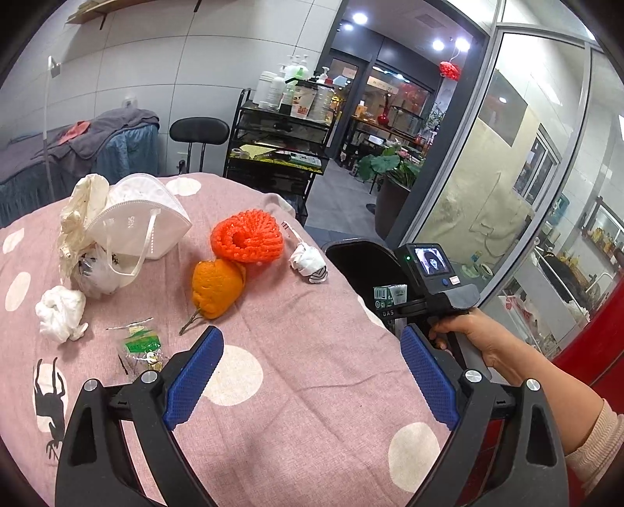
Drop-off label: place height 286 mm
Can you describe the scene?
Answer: A gripper with blue pads is held over a table covered in a pink cloth with pale dots, where crumpled white items, a white mask and some orange objects lie. A hand on the right holds a device with a small screen. Behind are a black cart of bottles, a stool and a doorway into another room.
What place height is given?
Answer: The given place height is 286 mm.
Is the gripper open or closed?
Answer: The gripper is open.
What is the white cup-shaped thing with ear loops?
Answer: A face mask
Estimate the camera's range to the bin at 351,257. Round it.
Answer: 53 cm
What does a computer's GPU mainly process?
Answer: Graphics and images
